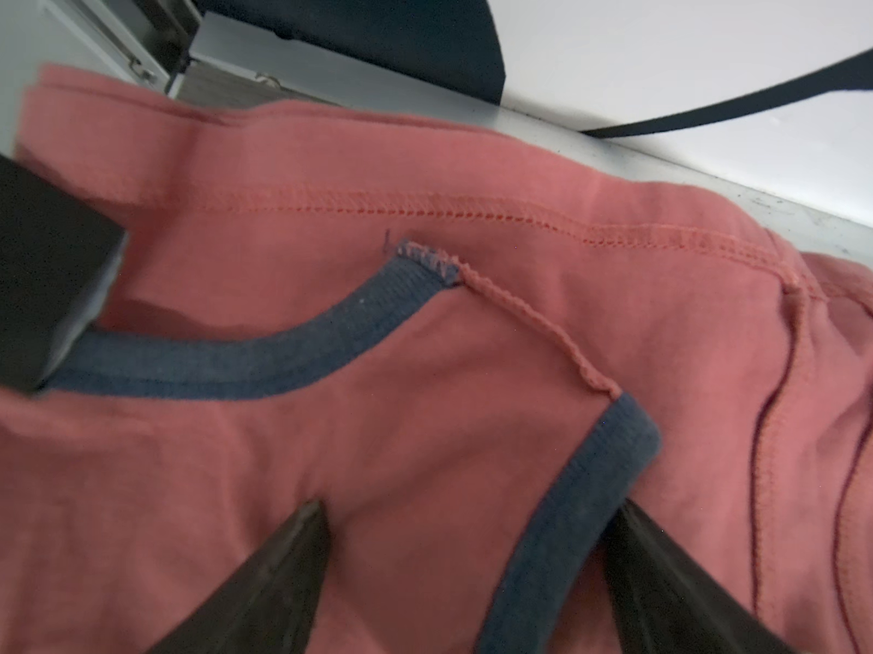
Q1. From the jaws, how far left or right is the red garment seen at <790, 373>? Round it. Spell it out.
A1. ten centimetres right

Q2. How much up-down offset separates the red garment seen at <790, 373> from the TCP's approach line in the tool frame? Round it. Spell it out.
A2. three centimetres up

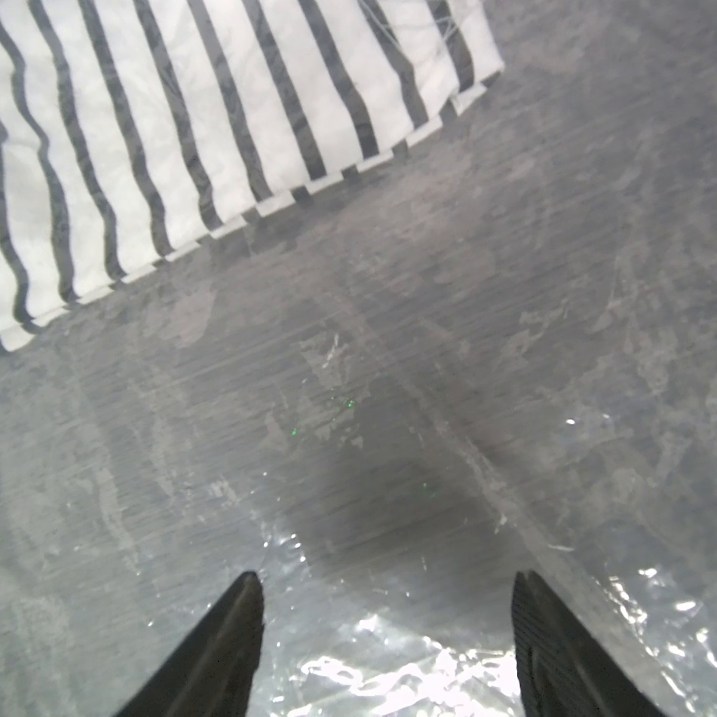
Q3. From the jaws, how far left or right is the black-and-white striped garment seen at <69, 138>? Round it. Spell it out.
A3. twelve centimetres left

Q4. How much up-down offset separates the black-and-white striped garment seen at <69, 138> from the TCP's approach line in the tool frame? Round it. Spell it out.
A4. nine centimetres up

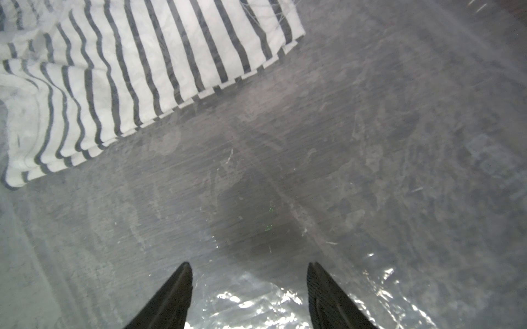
Q5. From the jaws, how far left or right is the black-and-white striped garment seen at <119, 64>? Round it. Spell it out.
A5. twelve centimetres left

Q6. How much up-down offset separates the black-and-white striped garment seen at <119, 64> from the TCP's approach line in the tool frame? Round it. Spell it out.
A6. nine centimetres up

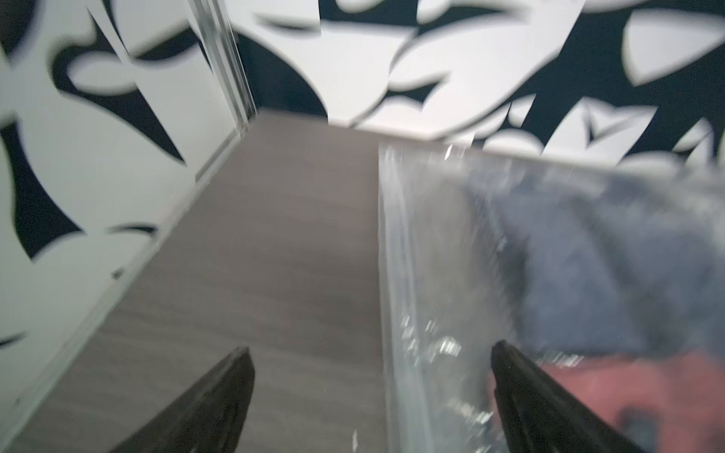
Q7. From the jaws, how far left or right is the red garment seen at <658, 387>? Round it. Spell it out.
A7. twenty-three centimetres right

Q8. How much up-down offset separates the red garment seen at <658, 387> from the TCP's approach line in the tool frame? Round it. Spell it out.
A8. eleven centimetres down

